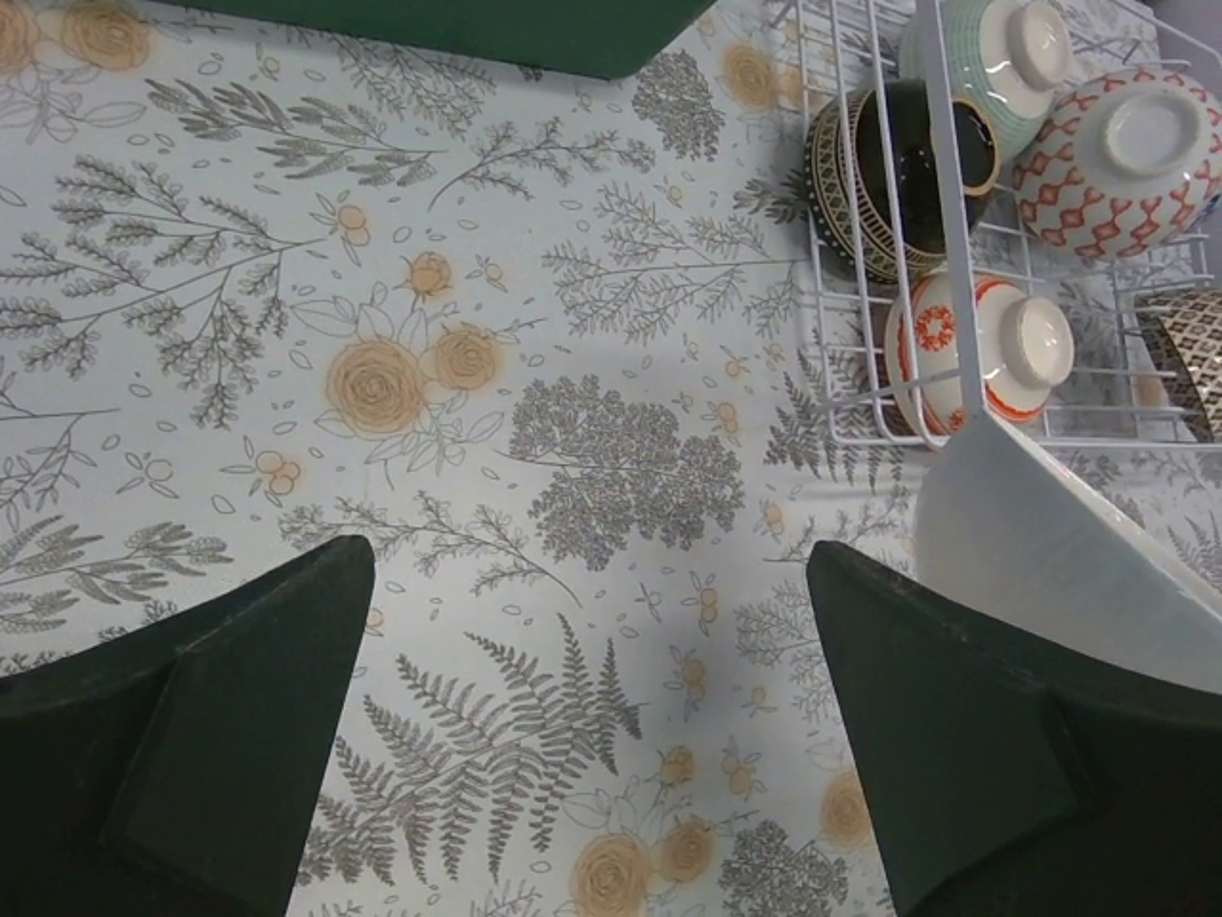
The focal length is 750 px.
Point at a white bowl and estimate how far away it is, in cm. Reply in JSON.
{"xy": [1016, 539], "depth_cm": 19.9}
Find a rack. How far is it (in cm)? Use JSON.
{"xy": [837, 325], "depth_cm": 43.7}
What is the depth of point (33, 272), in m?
0.254
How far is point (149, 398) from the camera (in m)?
0.266
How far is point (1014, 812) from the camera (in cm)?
7.8
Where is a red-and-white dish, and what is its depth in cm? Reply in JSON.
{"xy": [1117, 172], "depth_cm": 43.2}
